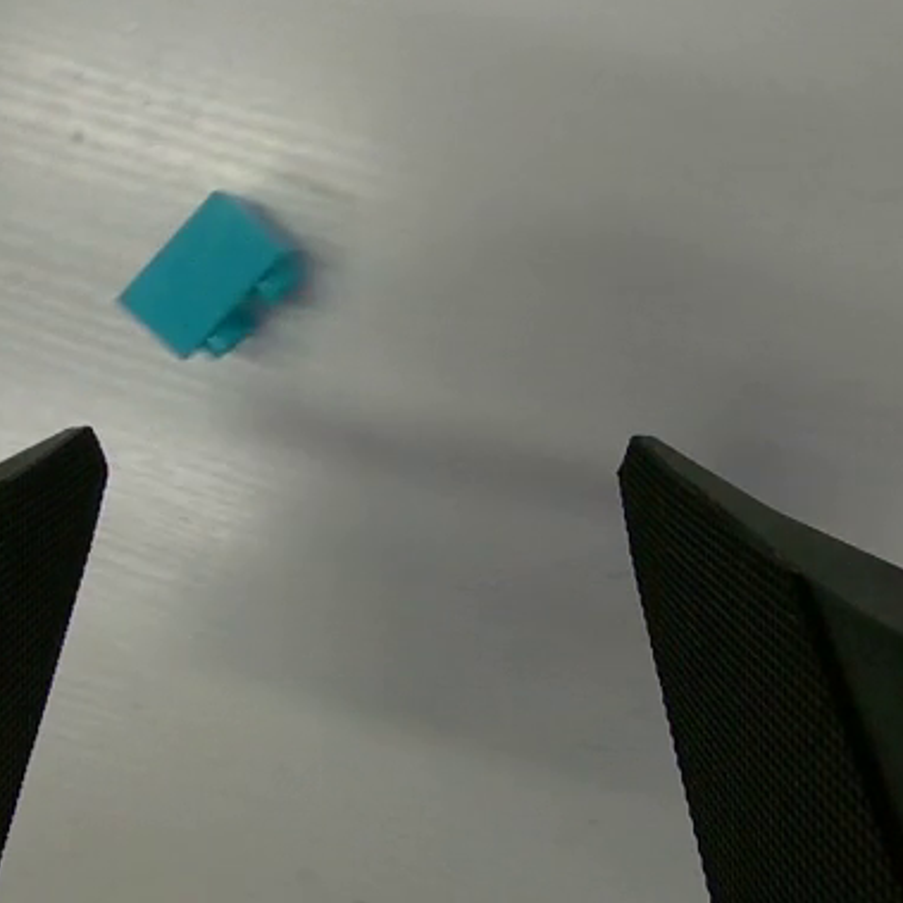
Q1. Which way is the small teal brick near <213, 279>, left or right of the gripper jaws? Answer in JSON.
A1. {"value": "left"}

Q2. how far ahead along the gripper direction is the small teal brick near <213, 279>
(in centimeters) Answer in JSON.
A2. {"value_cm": 4.9}

